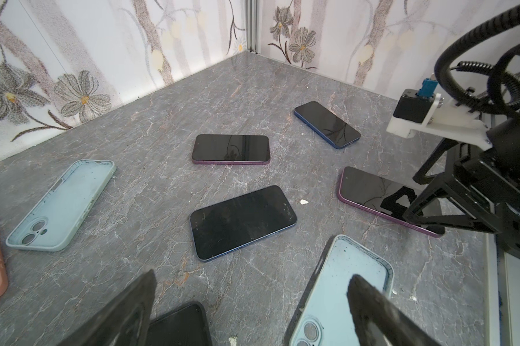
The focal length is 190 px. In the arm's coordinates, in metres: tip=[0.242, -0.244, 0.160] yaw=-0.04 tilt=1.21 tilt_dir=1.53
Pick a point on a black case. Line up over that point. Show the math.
Black case: pixel (177, 326)
Going straight down, the gripper lands at: (249, 325)
Gap right in the picture ≈ -0.075 m
Gap up in the picture ≈ -0.001 m
Picture right, in the arm's axes = (cos(yaw), sin(yaw)) = (cos(-0.04), sin(-0.04)) = (0.999, -0.040)
Picture up, in the arm's axes = (-sin(yaw), cos(yaw)) = (0.040, 0.999)
Move = gap right × picture right + gap up × picture up = -0.075 × (0.999, -0.040) + (-0.001) × (0.040, 0.999) = (-0.075, 0.002) m
Goal = tip + move = (0.242, -0.244) + (-0.075, 0.002) = (0.167, -0.242) m
Distance to move = √((-0.075)² + 0.002²) = 0.075 m
Lined up to begin with (within 0.02 m)? 0.075 ≥ 0.02, so no
